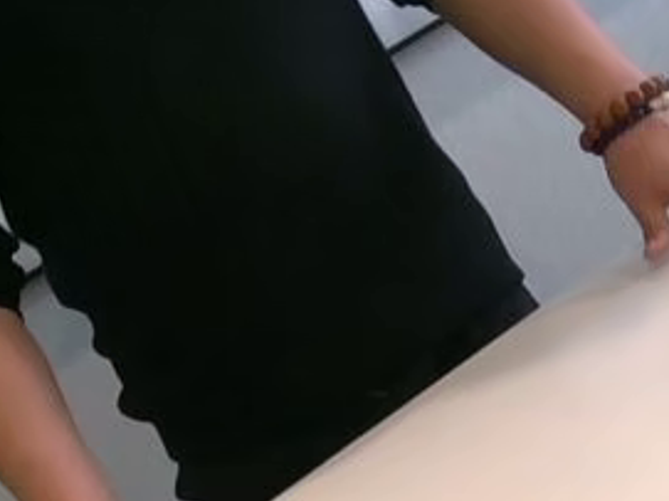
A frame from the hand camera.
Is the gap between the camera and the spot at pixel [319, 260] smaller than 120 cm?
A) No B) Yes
B) Yes
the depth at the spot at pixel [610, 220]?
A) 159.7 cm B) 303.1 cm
A) 159.7 cm
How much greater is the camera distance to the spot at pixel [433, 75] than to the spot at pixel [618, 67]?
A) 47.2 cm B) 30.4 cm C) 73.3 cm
C) 73.3 cm
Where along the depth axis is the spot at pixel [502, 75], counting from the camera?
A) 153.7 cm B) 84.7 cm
A) 153.7 cm
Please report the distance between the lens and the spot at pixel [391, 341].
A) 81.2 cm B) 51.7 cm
A) 81.2 cm
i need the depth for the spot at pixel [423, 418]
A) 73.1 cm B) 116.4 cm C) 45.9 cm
A) 73.1 cm
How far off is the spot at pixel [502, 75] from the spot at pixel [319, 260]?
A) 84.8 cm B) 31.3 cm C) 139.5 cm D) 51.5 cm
A) 84.8 cm
